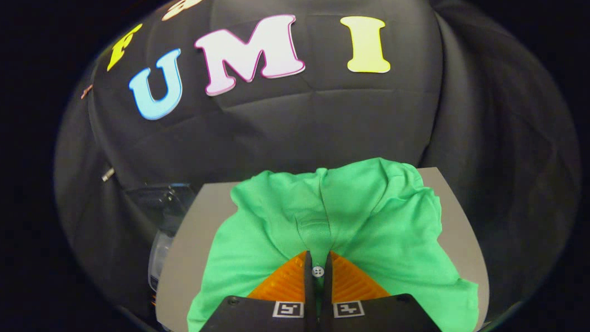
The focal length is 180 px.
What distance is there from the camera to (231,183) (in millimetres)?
290

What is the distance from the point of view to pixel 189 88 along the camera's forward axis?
1.837 ft

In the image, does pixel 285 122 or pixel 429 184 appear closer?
pixel 429 184

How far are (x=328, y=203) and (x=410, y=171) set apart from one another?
112mm

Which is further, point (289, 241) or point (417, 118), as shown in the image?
point (417, 118)

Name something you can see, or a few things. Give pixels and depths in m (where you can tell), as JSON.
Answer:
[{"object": "small white button", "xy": [318, 272]}, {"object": "bright green shirt", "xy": [349, 216], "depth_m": 0.162}, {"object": "black cloth wall", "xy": [316, 122], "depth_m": 0.663}, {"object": "small metal fitting", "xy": [107, 174]}]

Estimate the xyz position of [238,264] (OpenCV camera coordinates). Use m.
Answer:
(-0.054, 0.098, 0.134)

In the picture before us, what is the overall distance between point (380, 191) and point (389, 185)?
0.52 inches

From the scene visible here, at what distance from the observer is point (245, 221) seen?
7.10 inches

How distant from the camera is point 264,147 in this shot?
727 mm

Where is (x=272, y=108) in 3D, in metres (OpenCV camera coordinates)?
(-0.087, -0.239, 0.633)

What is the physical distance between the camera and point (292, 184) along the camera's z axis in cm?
21.4

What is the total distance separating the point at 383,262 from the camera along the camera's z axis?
0.111 m

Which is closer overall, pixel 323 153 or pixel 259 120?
pixel 259 120

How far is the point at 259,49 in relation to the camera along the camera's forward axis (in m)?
0.494

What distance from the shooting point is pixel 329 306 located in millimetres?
61

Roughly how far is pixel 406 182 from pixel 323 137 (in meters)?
0.544

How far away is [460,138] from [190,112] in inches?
42.08
